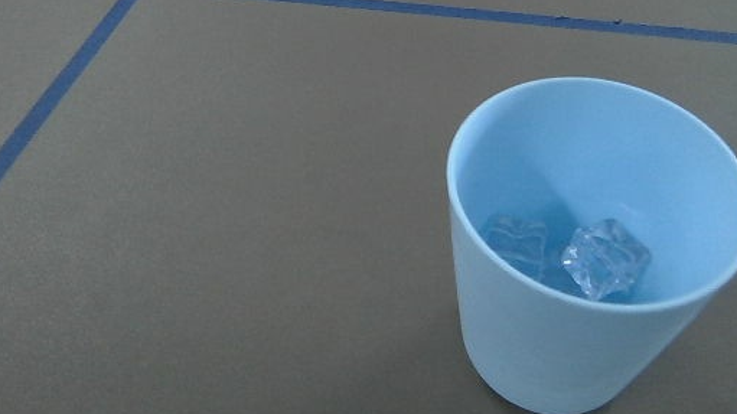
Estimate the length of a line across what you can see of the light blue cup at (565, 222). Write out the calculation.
Real size: about 7.4 cm
Opposite edges: (464, 121), (677, 334)
Apparent size = sqrt((677 - 464)^2 + (334 - 121)^2) = 301 px
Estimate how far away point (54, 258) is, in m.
0.252
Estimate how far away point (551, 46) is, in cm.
34.9
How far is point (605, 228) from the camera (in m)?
0.220
